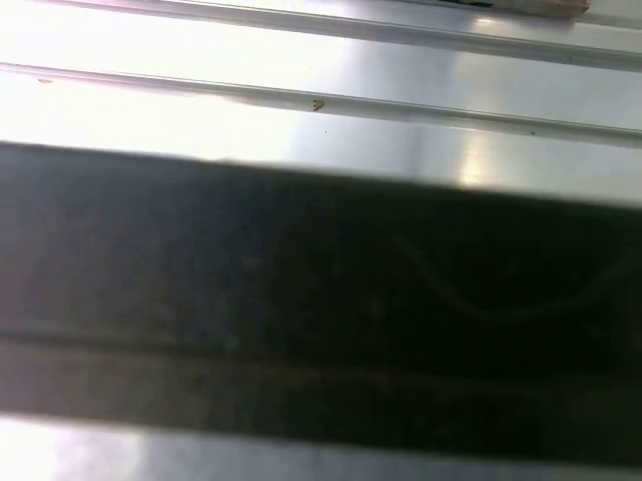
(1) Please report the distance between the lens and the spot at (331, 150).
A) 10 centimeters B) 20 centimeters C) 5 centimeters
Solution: B
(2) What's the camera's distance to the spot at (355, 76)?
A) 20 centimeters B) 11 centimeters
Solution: A
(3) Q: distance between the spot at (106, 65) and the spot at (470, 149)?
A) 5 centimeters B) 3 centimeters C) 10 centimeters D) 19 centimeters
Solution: D
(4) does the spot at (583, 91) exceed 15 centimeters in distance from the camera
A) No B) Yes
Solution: B
